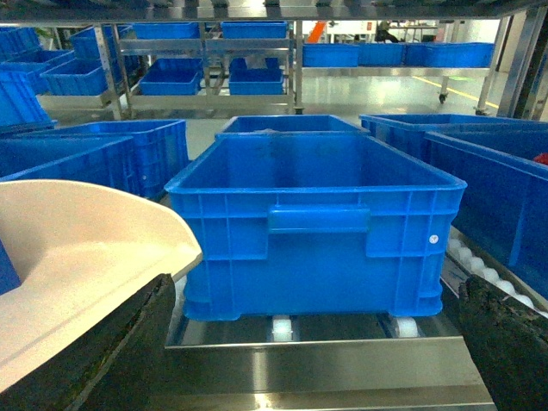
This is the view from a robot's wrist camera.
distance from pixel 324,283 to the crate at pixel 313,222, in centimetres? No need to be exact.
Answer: 9 centimetres
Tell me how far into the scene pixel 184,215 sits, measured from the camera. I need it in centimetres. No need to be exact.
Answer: 35 centimetres
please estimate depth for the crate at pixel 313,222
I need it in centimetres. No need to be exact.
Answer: 34 centimetres
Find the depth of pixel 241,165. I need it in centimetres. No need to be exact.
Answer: 76 centimetres
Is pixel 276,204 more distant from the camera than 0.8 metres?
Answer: no
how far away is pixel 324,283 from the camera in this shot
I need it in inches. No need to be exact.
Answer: 15 inches
